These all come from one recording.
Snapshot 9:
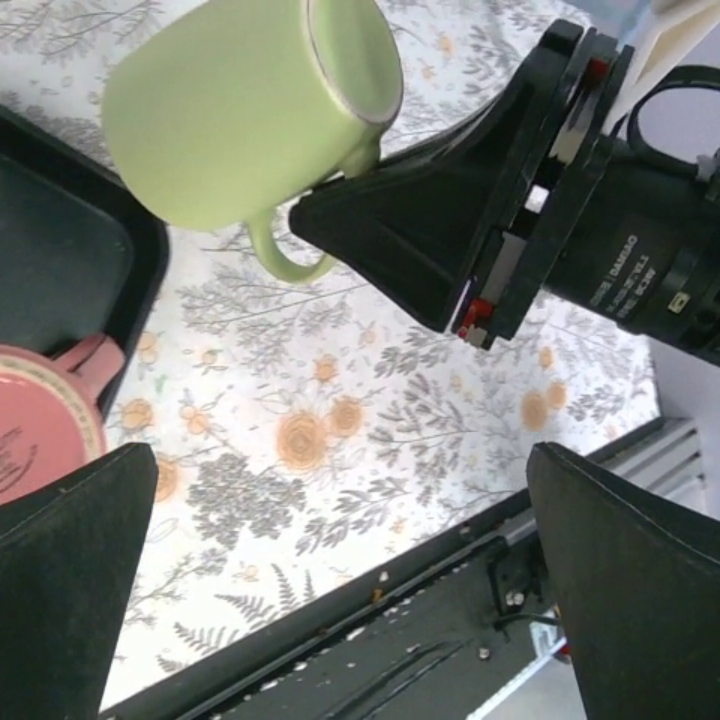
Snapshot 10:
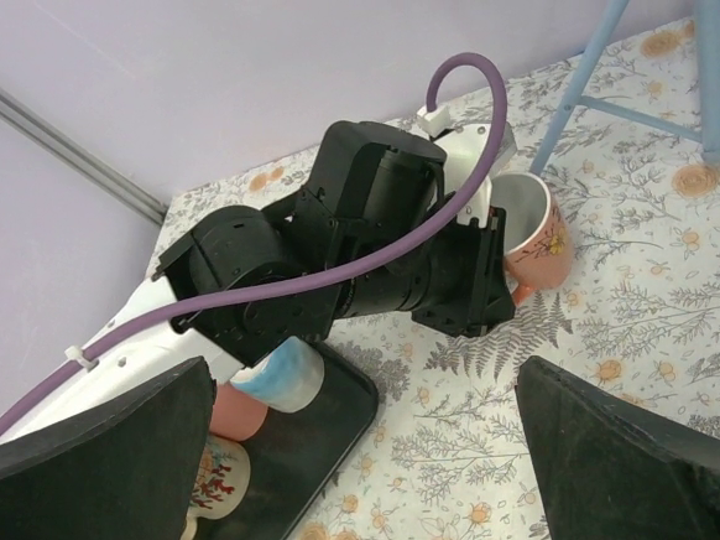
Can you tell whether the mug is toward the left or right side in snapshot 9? left
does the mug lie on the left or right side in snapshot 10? right
